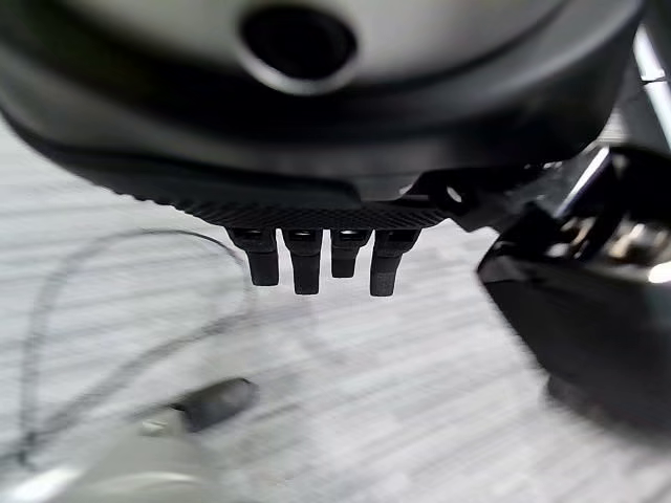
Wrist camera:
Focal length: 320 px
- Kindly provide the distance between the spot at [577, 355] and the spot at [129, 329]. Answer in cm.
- Somewhere around 65.6 centimeters.
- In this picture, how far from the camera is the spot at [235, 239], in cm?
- It's about 13.3 centimeters away.
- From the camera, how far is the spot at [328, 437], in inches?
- The depth is 25.4 inches.
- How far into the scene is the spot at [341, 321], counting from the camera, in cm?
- Close to 71.1 centimeters.
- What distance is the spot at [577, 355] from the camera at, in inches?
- Roughly 4.2 inches.
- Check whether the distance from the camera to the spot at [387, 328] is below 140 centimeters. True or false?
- True.
